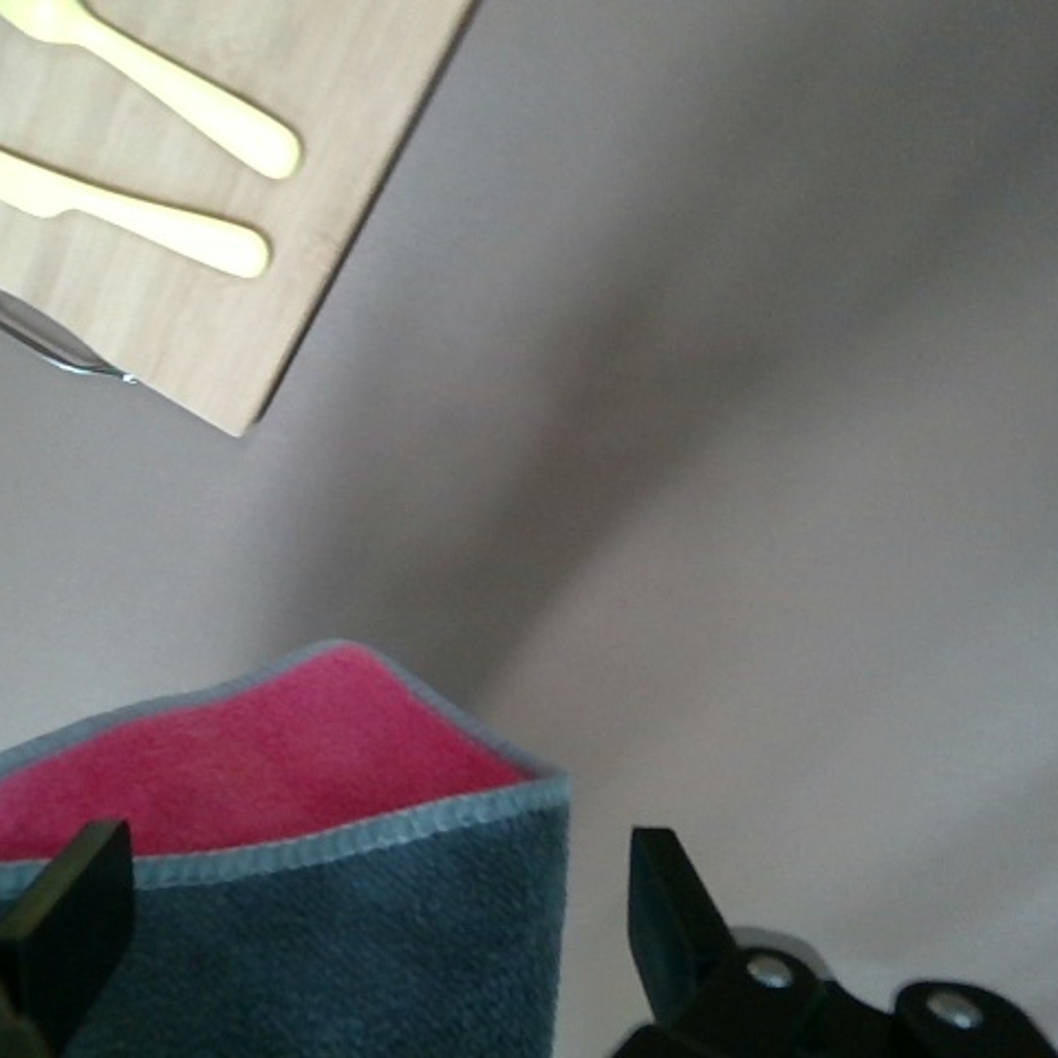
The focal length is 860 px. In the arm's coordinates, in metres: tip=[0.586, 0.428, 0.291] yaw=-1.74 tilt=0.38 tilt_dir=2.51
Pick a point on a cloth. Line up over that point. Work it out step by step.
Cloth: pixel (353, 854)
Going straight down, the gripper lands at: (515, 400)
Error right in the picture ≈ -0.008 m
Error up in the picture ≈ -0.006 m
Picture right, in the arm's axes = (cos(yaw), sin(yaw)) = (cos(-1.74), sin(-1.74)) = (-0.168, -0.986)
Picture up, in the arm's axes = (-sin(yaw), cos(yaw)) = (0.986, -0.168)
Move = error right × picture right + error up × picture up = -0.008 × (-0.168, -0.986) + (-0.006) × (0.986, -0.168) = (-0.005, 0.009) m
New position = tip + move = (0.586, 0.428) + (-0.005, 0.009) = (0.581, 0.437) m
Length of the move = √((-0.005)² + 0.009²) = 0.010 m
Lined up to begin with (within 0.02 m)? 0.010 < 0.02, so yes
